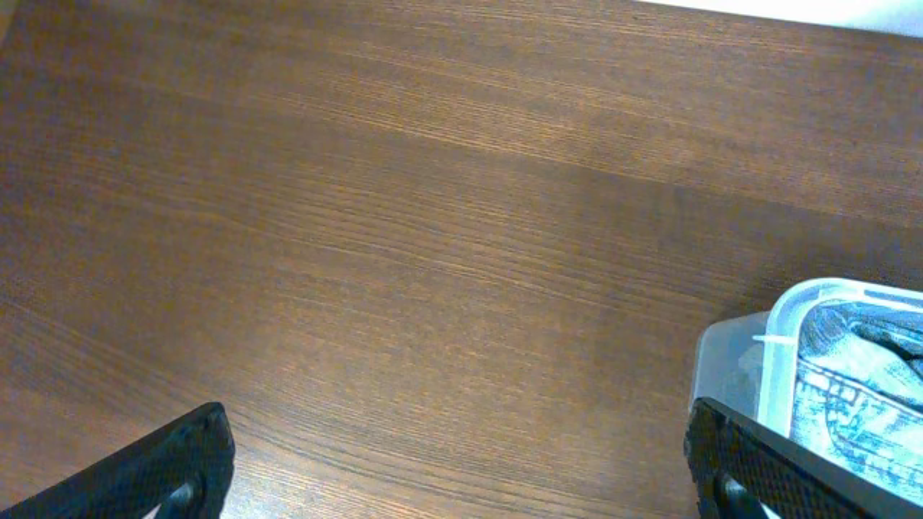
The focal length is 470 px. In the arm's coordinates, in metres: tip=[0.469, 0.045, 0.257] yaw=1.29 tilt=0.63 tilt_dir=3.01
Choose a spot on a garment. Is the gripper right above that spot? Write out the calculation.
Garment: at (857, 411)
Where the gripper would land: (496, 361)
Gap right in the image ≈ 0.173 m
Gap up in the image ≈ -0.015 m
Image right, in the arm's axes = (cos(yaw), sin(yaw)) = (cos(1.29), sin(1.29)) = (0.277, 0.961)
Image up, in the arm's axes = (-sin(yaw), cos(yaw)) = (-0.961, 0.277)
Move = gap right · image right + gap up · image up = 0.173 · (0.277, 0.961) + (-0.015) · (-0.961, 0.277) = (0.062, 0.162) m
New position = tip + move = (0.469, 0.045) + (0.062, 0.162) = (0.531, 0.207) m
Length of the move = √(0.062² + 0.162²) = 0.173 m
Lined up (within 0.02 m)? 0.173 ≥ 0.02, so no
